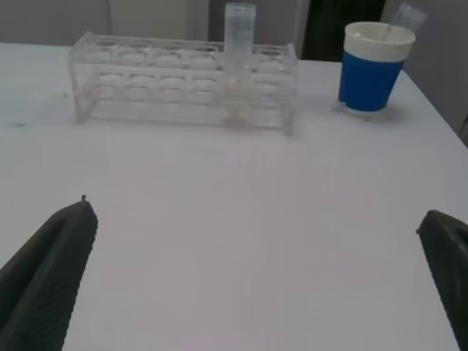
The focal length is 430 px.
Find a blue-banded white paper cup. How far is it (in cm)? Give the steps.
Position in the image: (378, 42)
Opposite edges: (343, 66), (399, 71)
Apparent span = √((399 − 343)² + (71 − 66)²) = 56 px
Real span ≈ 6.3 cm
Depth = focal length × real span / apparent span = 430 × 6.3 / 56 = 48.4 cm
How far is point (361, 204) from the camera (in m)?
0.381
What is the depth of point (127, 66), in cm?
46.0
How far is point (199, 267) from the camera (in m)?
0.313
